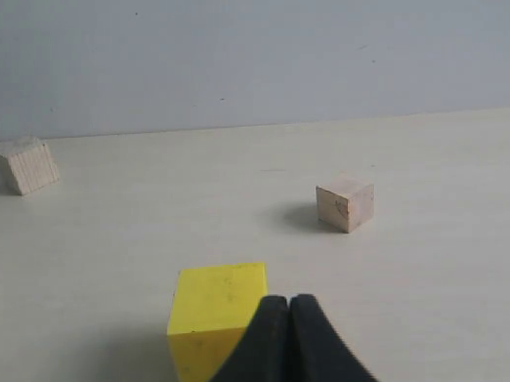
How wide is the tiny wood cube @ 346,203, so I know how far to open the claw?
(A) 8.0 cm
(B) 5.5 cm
B
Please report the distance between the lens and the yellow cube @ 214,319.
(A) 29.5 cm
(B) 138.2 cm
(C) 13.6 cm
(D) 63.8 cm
A
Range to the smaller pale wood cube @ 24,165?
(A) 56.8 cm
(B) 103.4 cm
A
